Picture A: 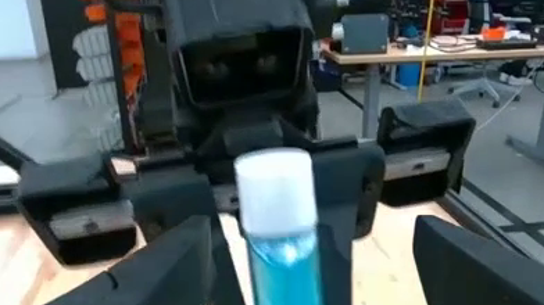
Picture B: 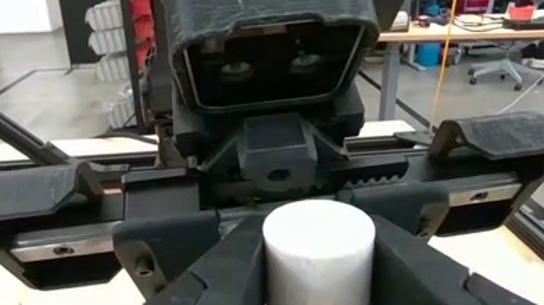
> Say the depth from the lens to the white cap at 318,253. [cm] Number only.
8.4
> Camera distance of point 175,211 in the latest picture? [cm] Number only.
12.9
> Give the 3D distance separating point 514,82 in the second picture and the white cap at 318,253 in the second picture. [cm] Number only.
432.8
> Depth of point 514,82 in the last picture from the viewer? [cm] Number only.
383.6
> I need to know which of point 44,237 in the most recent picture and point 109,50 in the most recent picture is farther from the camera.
point 109,50 in the most recent picture
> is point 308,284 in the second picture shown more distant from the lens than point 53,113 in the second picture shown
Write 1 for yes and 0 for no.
0
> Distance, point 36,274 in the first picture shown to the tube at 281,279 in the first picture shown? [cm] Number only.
45.3
